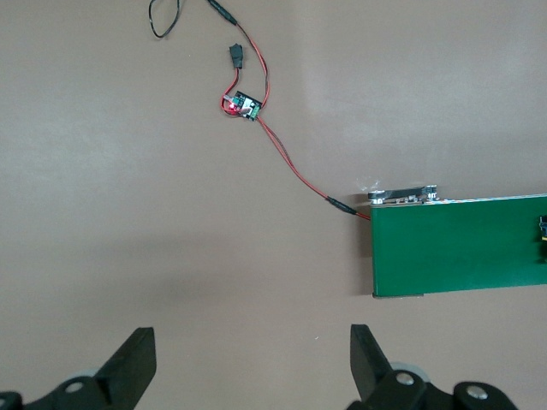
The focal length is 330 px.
<question>Quick one: depth of the point at (x=526, y=272) (millimeters)? Just the number.</question>
<answer>529</answer>
<question>How far from the camera would you say the point at (x=14, y=353) is (millimeters)? Just the number.</question>
<answer>642</answer>
<question>Distance of the point at (x=123, y=102) relative to the point at (x=14, y=353) (millimeters)? Just the number.</question>
<answer>531</answer>
<question>Roughly how far is the point at (x=139, y=240) from the point at (x=400, y=323) in the actual scene (millimeters)? Just the number.</question>
<answer>512</answer>
<question>What's the distance from my viewpoint to the point at (x=123, y=102) (millimeters)? Just the number.</question>
<answer>588</answer>
